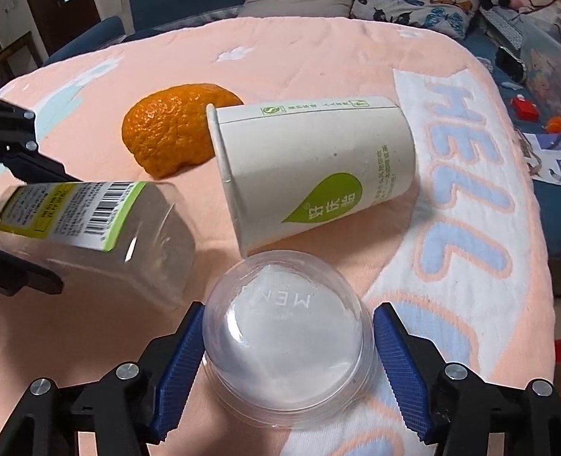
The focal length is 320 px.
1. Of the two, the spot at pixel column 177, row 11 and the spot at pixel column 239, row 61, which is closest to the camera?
the spot at pixel column 239, row 61
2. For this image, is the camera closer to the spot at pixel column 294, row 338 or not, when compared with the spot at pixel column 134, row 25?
yes
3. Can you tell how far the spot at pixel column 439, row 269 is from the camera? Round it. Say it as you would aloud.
five inches
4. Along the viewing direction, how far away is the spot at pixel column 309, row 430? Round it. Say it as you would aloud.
four inches
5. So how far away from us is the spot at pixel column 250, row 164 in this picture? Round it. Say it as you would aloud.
four inches
